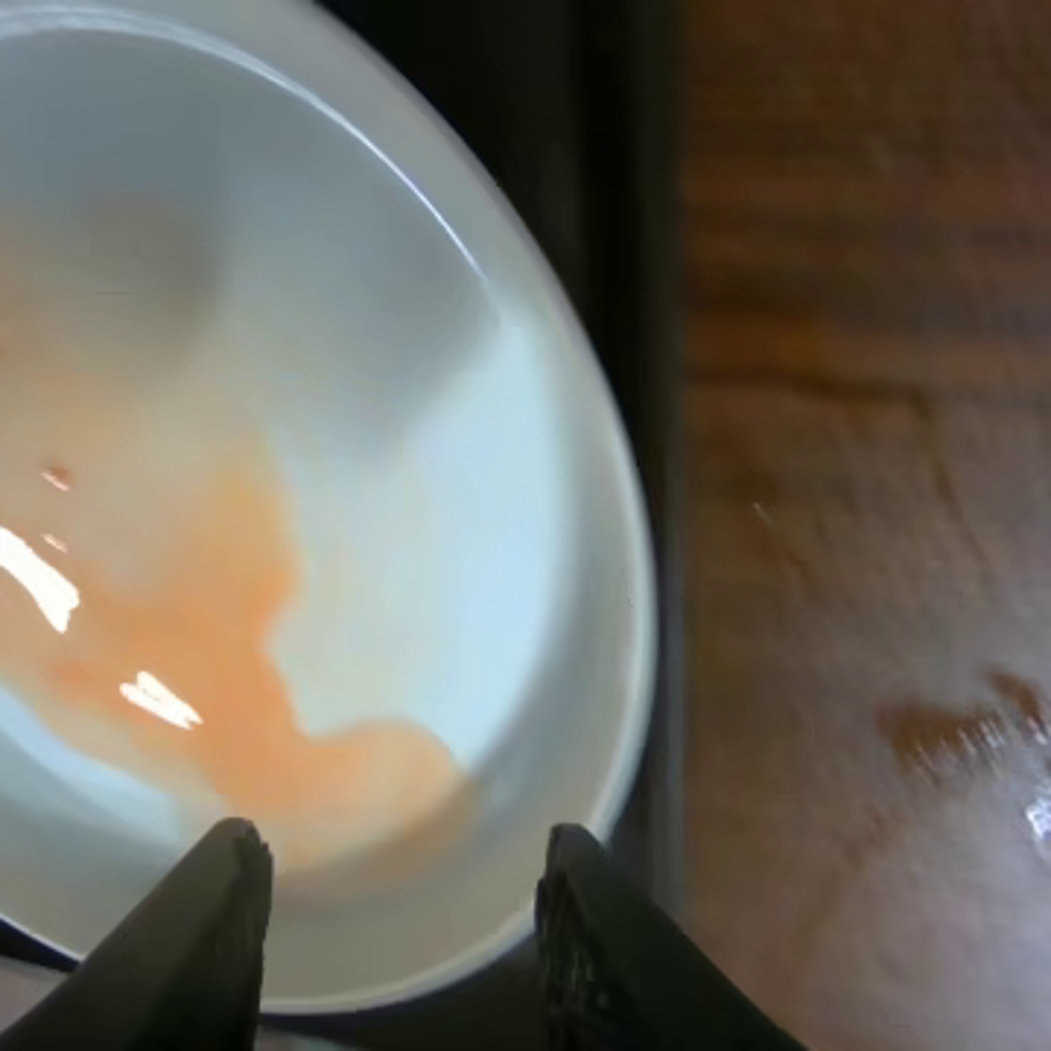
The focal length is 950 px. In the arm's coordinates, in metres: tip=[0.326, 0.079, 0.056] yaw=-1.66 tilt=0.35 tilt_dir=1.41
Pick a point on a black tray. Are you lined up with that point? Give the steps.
Black tray: pixel (541, 71)
Going straight down, the gripper lands at: (534, 598)
Offset right in the picture ~ -0.004 m
Offset up in the picture ~ 0.075 m
Picture right, in the arm's axes = (cos(yaw), sin(yaw)) = (cos(-1.66), sin(-1.66)) = (-0.089, -0.996)
Picture up, in the arm's axes = (-sin(yaw), cos(yaw)) = (0.996, -0.089)
Move = offset right * picture right + offset up * picture up = -0.004 * (-0.089, -0.996) + 0.075 * (0.996, -0.089) = (0.075, -0.003) m
Target = tip + move = (0.326, 0.079) + (0.075, -0.003) = (0.401, 0.076) m
Length of the move = sqrt(0.075**2 + (-0.003)**2) = 0.075 m
Lined up (within 0.02 m)? 0.075 >= 0.02, so no
